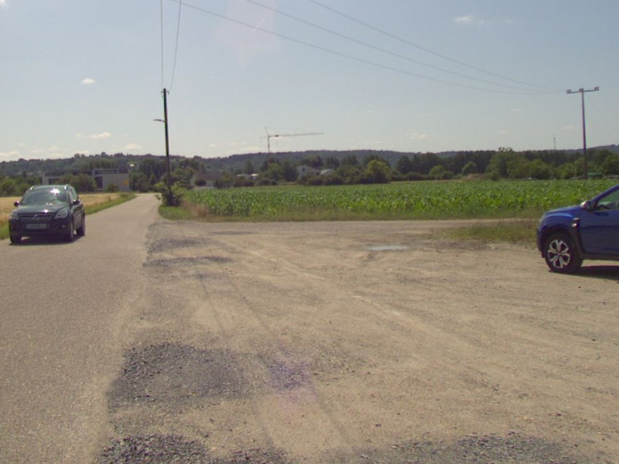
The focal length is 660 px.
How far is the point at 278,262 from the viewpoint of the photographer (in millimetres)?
13567

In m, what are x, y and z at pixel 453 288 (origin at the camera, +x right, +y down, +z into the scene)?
(1.98, 0.75, 9.93)

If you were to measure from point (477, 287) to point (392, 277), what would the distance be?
1.57 meters

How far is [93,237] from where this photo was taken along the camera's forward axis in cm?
1998

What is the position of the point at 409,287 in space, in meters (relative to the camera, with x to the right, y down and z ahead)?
(1.40, 0.77, 10.10)

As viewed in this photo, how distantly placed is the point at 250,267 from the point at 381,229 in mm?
9638

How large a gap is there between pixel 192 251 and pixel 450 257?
18.7 ft

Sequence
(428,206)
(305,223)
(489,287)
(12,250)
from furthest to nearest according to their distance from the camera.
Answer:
1. (428,206)
2. (305,223)
3. (12,250)
4. (489,287)

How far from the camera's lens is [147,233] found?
22.0 m

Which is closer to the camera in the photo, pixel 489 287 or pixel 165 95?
pixel 489 287

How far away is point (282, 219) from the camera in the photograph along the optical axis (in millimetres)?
26621

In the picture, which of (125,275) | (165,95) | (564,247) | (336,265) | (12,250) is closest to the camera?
(125,275)

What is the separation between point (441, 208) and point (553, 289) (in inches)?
733

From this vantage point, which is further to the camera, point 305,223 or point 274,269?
point 305,223

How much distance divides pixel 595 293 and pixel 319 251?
7178 mm

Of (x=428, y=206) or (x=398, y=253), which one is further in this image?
(x=428, y=206)

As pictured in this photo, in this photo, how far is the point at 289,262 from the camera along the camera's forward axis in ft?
44.4

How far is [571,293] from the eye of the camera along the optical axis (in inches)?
368

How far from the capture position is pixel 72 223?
1871cm

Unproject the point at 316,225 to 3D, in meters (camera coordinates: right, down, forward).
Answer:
(0.20, -0.26, 24.26)

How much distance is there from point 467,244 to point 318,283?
6.79 meters

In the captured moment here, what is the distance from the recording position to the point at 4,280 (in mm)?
10268

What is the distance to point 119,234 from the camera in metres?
21.6
